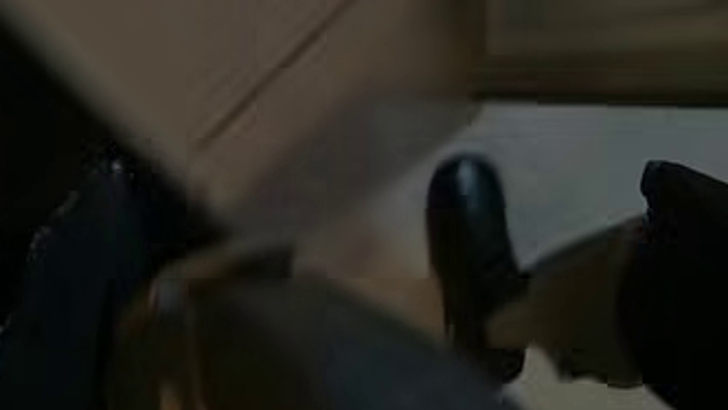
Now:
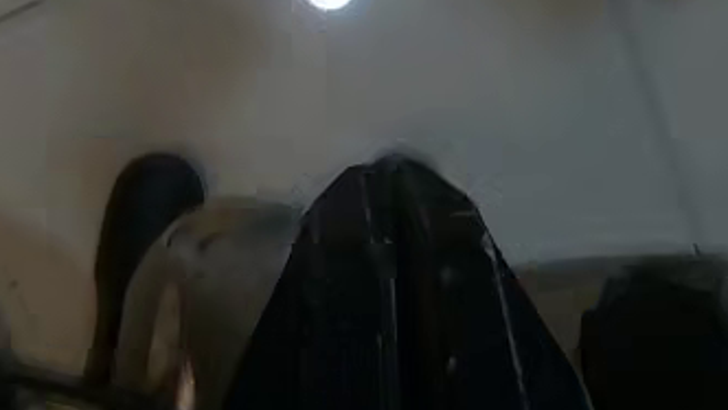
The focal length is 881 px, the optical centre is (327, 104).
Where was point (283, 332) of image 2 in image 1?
on the gripper
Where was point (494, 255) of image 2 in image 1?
on the gripper
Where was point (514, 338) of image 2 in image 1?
on the gripper
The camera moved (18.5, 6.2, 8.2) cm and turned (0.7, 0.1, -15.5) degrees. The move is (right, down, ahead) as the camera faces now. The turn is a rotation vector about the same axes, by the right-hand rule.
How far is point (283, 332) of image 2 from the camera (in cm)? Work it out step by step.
In image 1: it moves with the camera, so can't triangulate
Depth: about 7.6 cm
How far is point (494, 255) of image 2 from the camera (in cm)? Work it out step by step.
In image 1: it moves with the camera, so can't triangulate
Depth: about 8.3 cm
